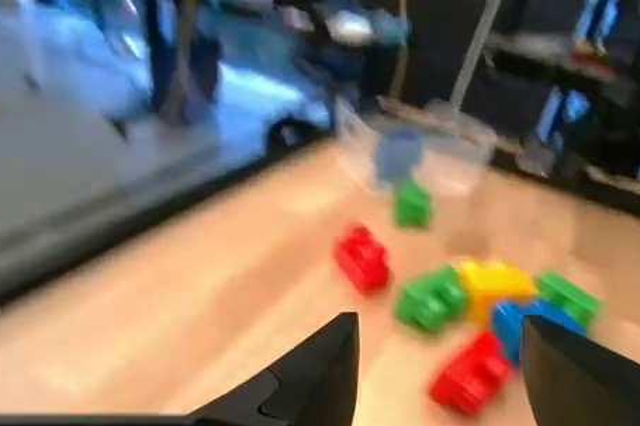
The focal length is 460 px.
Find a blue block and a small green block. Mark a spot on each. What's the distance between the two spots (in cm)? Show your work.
Blue block: at (507, 314), depth: about 38.0 cm
Small green block: at (414, 197), depth: about 52.7 cm
Difference in the image plane: about 13.6 cm
Depth difference = 52.7 - 38.0 = 14.7 cm
Distance = sqrt(difference in the image plane^2 + depth difference^2) = sqrt(13.6^2 + 14.7^2) = 20.0 cm
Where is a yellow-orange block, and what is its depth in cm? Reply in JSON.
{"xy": [494, 281], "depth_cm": 41.4}
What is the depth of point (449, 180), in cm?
63.0
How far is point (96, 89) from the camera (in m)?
2.851
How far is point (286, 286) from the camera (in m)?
0.398
